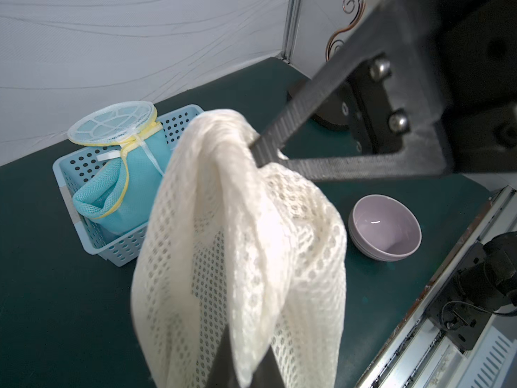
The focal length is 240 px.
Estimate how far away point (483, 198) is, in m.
0.523
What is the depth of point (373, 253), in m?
0.391
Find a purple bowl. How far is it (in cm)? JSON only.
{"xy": [384, 226], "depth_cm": 44.3}
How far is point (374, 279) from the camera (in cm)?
41.7
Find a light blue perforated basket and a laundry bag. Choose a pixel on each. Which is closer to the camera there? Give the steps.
Light blue perforated basket: at (74, 168), depth: about 44.3 cm
Laundry bag: at (241, 261), depth: about 7.7 cm
Depths: 7.7 < 44.3
Closer to the camera: laundry bag
